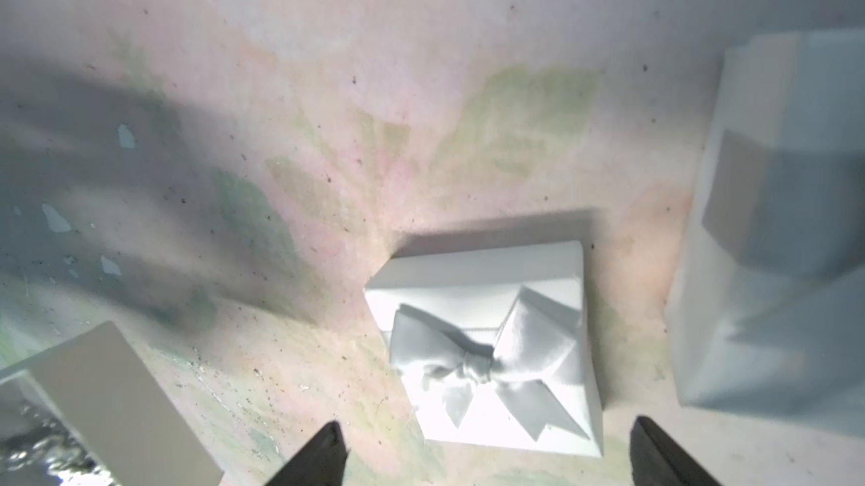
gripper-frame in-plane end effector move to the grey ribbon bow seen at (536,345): right by 0.017 m, up by 0.015 m
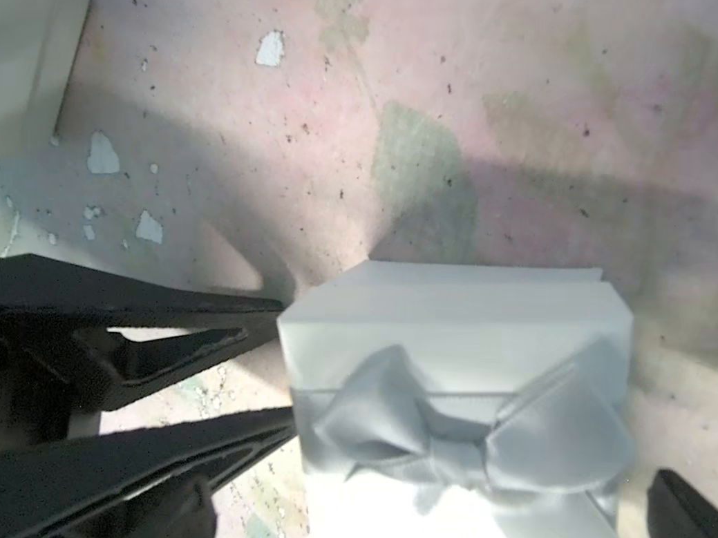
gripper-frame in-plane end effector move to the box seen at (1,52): left by 0.148 m, up by 0.066 m
